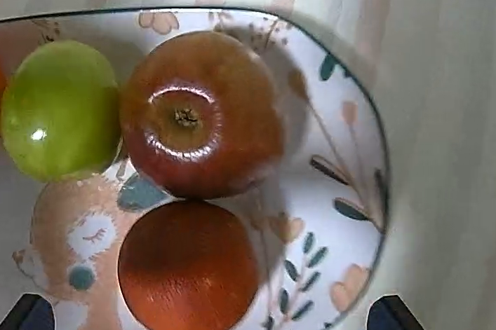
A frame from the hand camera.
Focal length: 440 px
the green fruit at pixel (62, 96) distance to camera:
0.16 m
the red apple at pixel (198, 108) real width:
0.05 m
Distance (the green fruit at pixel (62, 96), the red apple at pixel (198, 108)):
0.06 m
